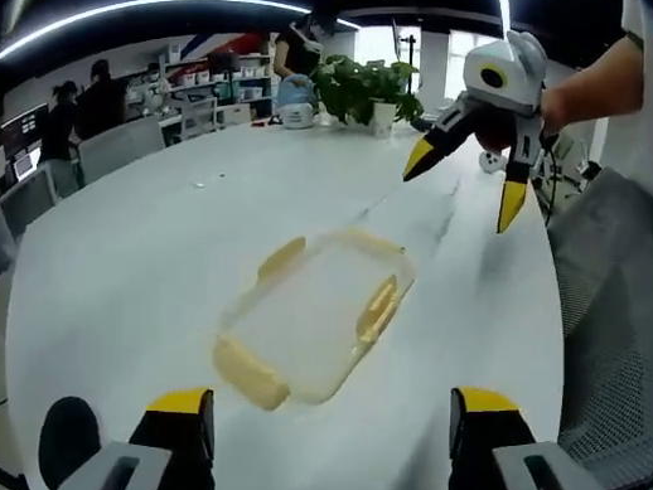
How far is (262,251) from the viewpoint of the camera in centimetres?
28.5

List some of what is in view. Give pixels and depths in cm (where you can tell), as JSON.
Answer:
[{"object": "white tabletop", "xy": [146, 265], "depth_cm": 26.7}, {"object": "clear rectangular plastic food container", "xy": [317, 330]}]

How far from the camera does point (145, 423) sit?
0.204 ft

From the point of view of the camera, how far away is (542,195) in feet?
8.16

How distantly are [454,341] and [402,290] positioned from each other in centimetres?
6.8

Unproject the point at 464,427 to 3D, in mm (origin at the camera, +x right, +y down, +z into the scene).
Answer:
(47, 63, 67)

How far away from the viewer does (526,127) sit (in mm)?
196

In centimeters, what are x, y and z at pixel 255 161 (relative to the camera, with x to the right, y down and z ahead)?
(-16.2, -18.9, 57.1)

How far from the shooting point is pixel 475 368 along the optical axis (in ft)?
0.53

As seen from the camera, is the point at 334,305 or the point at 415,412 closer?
the point at 415,412

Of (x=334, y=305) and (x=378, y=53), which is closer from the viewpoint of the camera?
(x=334, y=305)

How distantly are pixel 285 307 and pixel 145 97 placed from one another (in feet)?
15.62

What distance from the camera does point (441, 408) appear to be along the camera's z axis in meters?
0.14

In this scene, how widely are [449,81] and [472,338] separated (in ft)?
19.48

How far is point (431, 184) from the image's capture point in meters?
0.47

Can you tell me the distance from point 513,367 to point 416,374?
0.09 meters

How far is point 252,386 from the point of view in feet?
0.51

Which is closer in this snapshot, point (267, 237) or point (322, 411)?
point (322, 411)
